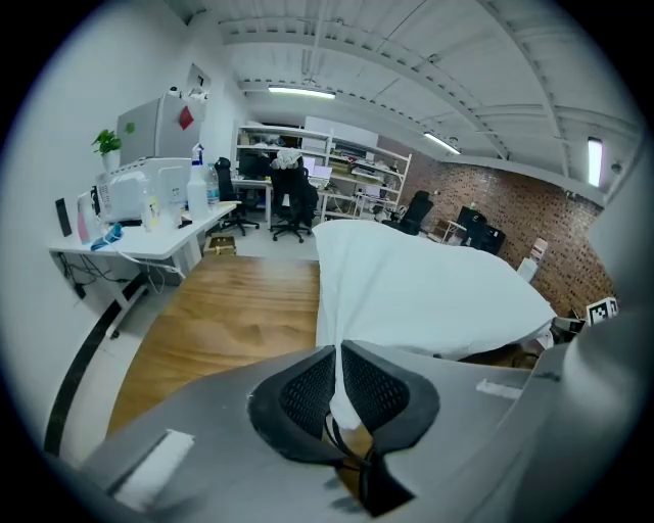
Say whether the surface at (x=248, y=264) sits closer to the lens than the surface at (x=245, y=232) does. Return a boolean.
True
Please tell me the depth of the table near (x=235, y=317) as seen from the camera. A rough figure will do.
0.2 m
